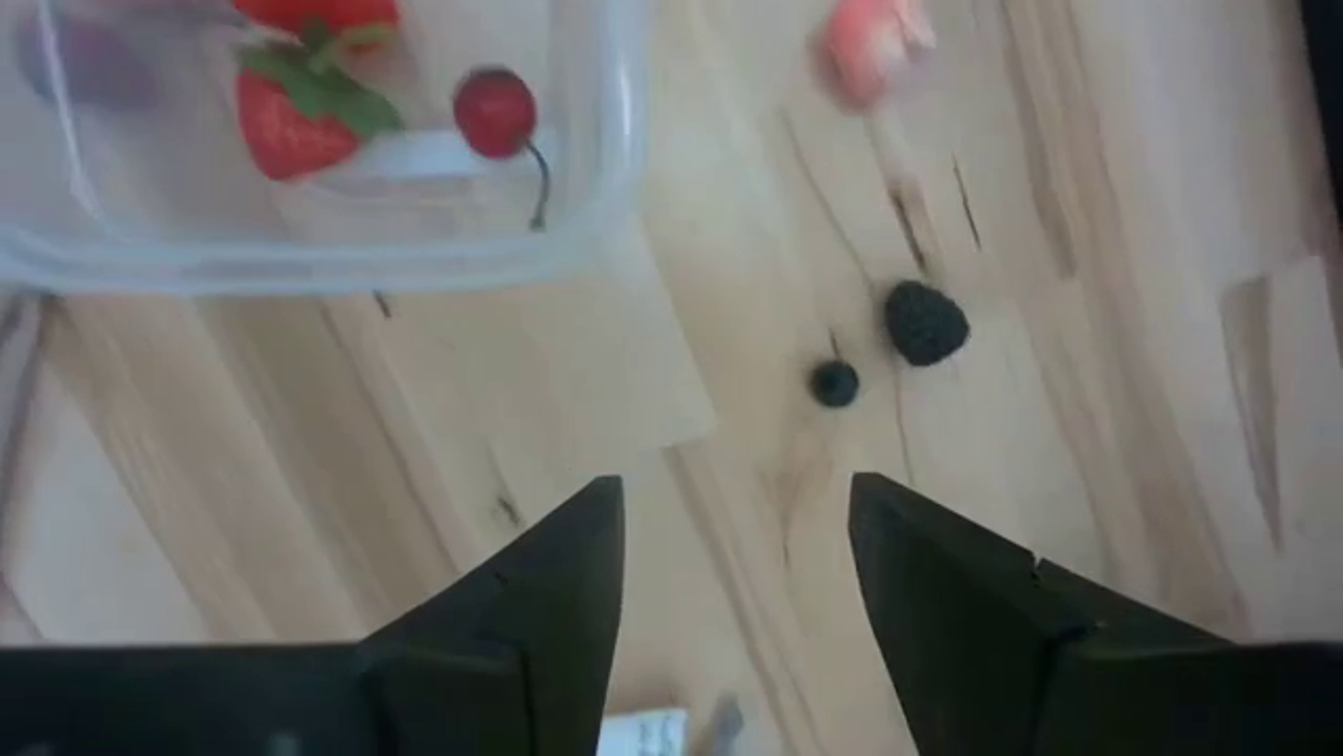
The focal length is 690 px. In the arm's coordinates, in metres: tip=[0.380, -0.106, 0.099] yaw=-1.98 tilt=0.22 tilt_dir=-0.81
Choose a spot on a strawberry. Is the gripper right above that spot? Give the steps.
Strawberry: at (294, 116)
Where the gripper would land: (675, 385)
Error right in the image ≈ -0.099 m
Error up in the image ≈ 0.075 m
Image right, in the arm's axes = (cos(yaw), sin(yaw)) = (cos(-1.98), sin(-1.98)) = (-0.398, -0.917)
Image up, in the arm's axes = (-sin(yaw), cos(yaw)) = (0.917, -0.398)
Move = error right × image right + error up × image up = -0.099 × (-0.398, -0.917) + 0.075 × (0.917, -0.398) = (0.108, 0.061) m
Goal = tip + move = (0.380, -0.106) + (0.108, 0.061) = (0.488, -0.045) m
Length of the move = √(0.108² + 0.061²) = 0.124 m
Lined up (within 0.02 m)? 0.124 ≥ 0.02, so no
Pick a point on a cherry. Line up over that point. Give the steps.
Cherry: at (494, 110)
Where the gripper would land: (675, 385)
Error right in the image ≈ -0.053 m
Error up in the image ≈ 0.082 m
Image right, in the arm's axes = (cos(yaw), sin(yaw)) = (cos(-1.98), sin(-1.98)) = (-0.398, -0.917)
Image up, in the arm's axes = (-sin(yaw), cos(yaw)) = (0.917, -0.398)
Move = error right × image right + error up × image up = -0.053 × (-0.398, -0.917) + 0.082 × (0.917, -0.398) = (0.096, 0.016) m
Goal = tip + move = (0.380, -0.106) + (0.096, 0.016) = (0.476, -0.090) m
Length of the move = √(0.096² + 0.016²) = 0.097 m
Lined up before moving (within 0.02 m)? 0.097 ≥ 0.02, so no
